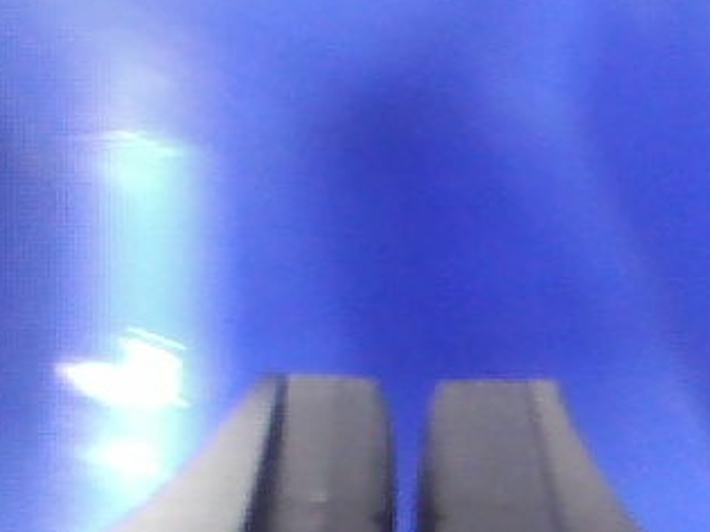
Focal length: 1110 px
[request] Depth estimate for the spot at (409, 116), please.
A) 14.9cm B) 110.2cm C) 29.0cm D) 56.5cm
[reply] D) 56.5cm
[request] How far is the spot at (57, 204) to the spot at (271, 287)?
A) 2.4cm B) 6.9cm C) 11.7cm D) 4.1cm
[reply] C) 11.7cm
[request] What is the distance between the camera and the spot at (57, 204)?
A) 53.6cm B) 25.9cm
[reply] A) 53.6cm
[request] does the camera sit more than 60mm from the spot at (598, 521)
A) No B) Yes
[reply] B) Yes
